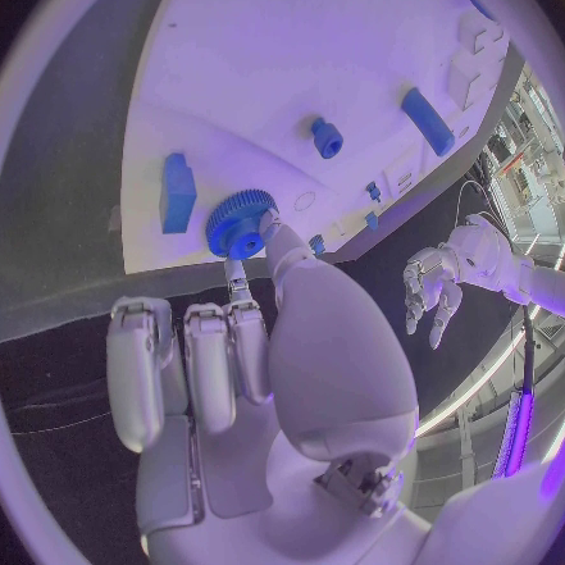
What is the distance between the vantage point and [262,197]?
0.389 ft

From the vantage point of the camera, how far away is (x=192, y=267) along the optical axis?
17.0cm

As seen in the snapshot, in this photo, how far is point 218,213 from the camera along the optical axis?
0.113 m

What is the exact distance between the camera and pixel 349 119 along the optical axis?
8.0cm

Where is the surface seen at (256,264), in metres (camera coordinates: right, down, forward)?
(-0.037, -0.021, 0.251)

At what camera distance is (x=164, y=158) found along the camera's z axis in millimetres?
64

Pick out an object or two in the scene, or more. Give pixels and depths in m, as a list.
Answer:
- blue block [177,191]: 0.059 m

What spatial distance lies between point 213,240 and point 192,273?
7.7cm

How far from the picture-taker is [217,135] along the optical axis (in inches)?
2.75

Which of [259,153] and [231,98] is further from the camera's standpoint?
[259,153]

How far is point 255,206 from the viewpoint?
11.8cm

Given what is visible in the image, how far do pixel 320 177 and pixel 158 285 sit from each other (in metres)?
0.178

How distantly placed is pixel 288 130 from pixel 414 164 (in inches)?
8.63

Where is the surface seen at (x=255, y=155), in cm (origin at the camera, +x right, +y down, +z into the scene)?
(-1.6, -6.1, 9.2)

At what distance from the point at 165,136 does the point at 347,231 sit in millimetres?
318

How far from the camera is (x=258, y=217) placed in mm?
126

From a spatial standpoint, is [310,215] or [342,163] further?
[310,215]

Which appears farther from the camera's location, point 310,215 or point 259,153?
point 310,215
